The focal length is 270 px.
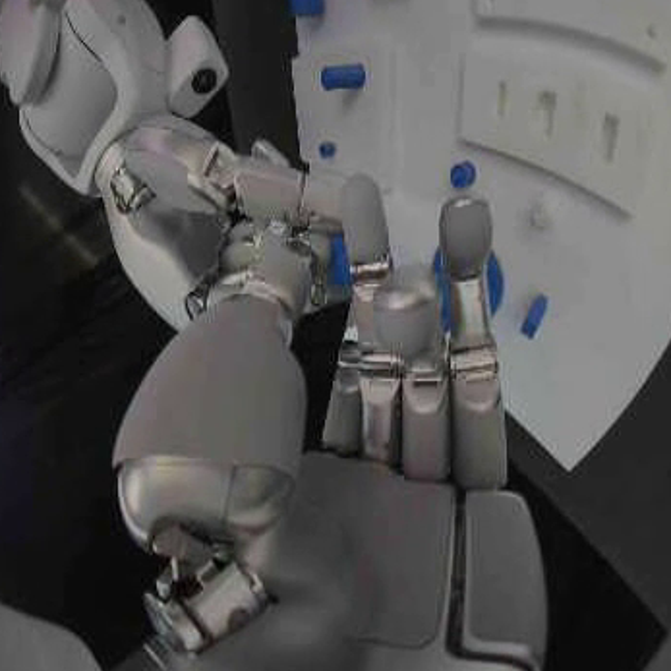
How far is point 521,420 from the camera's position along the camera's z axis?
0.655 ft

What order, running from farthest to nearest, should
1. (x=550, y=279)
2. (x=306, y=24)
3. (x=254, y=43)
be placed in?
(x=254, y=43) → (x=306, y=24) → (x=550, y=279)

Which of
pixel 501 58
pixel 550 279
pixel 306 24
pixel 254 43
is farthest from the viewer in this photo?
pixel 254 43

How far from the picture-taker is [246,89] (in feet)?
1.252

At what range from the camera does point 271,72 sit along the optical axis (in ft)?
0.984

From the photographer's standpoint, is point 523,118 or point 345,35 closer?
point 523,118

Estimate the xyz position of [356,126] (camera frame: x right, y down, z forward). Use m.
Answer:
(0.022, -0.152, 0.209)

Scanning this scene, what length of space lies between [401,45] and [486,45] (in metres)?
0.071

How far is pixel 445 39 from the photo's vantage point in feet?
0.398

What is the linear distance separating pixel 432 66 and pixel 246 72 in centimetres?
38.7

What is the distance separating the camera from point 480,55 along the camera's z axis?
107 mm

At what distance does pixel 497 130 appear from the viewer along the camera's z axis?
0.403ft

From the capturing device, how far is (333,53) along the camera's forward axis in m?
0.185

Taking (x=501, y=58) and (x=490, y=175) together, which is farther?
(x=490, y=175)

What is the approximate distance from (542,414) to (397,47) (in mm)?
263

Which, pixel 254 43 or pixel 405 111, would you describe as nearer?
pixel 405 111

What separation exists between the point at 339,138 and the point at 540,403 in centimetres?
26.9

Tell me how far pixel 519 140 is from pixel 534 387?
149mm

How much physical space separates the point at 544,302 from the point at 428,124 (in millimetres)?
132

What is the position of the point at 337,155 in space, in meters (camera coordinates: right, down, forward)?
(0.004, -0.150, 0.248)

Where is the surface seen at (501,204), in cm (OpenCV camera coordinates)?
(11.5, -6.8, 15.0)

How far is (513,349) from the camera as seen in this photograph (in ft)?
0.609

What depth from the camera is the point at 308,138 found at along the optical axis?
0.273 m
